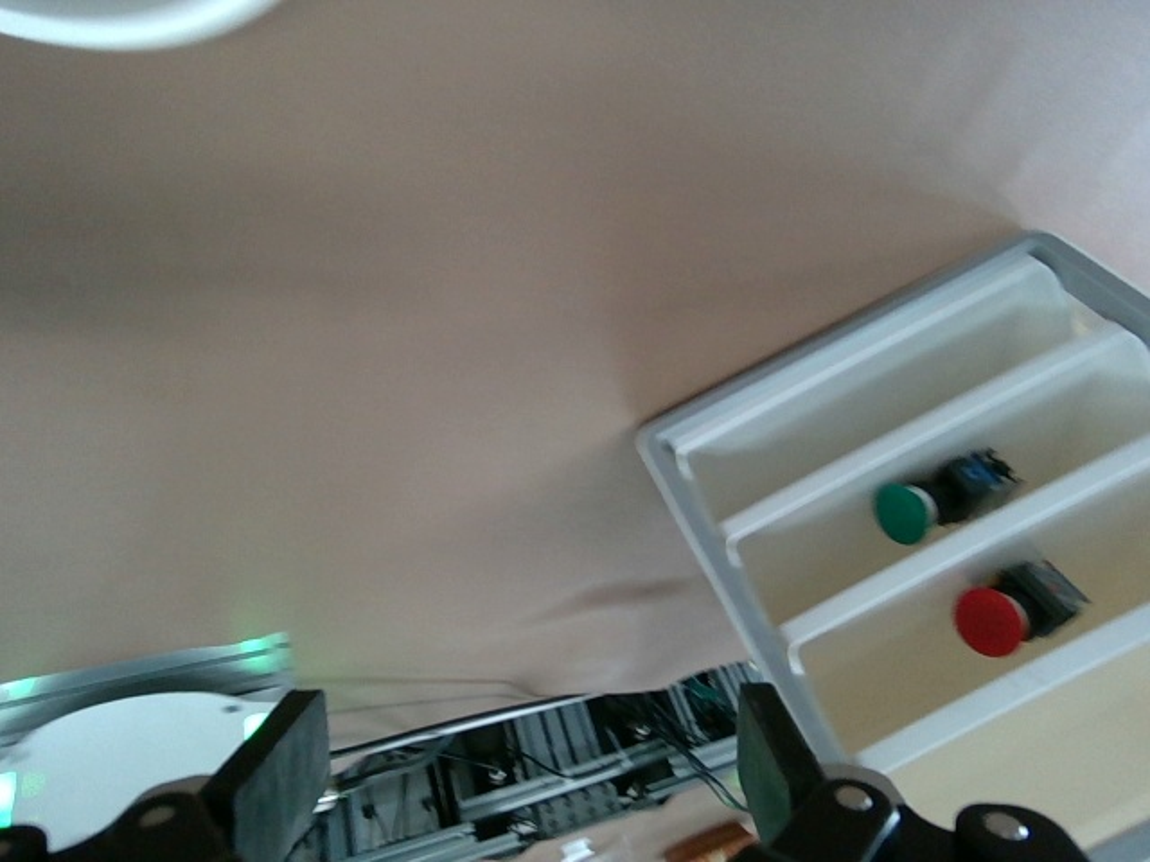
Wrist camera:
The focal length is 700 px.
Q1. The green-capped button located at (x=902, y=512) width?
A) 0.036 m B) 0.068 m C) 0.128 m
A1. A

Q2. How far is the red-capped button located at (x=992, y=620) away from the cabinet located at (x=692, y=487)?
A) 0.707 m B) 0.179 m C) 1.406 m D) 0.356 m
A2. B

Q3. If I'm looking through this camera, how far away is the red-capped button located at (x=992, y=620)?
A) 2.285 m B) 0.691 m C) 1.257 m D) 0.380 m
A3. D

